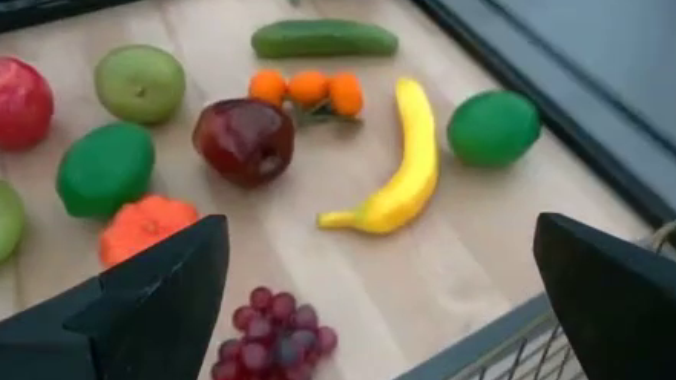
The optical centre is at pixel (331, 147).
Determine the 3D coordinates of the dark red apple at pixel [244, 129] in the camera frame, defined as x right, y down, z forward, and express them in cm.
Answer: (-7.2, -1.5, 39.9)
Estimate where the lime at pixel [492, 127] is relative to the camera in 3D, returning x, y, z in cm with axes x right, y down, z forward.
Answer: (13.7, -1.7, 42.6)
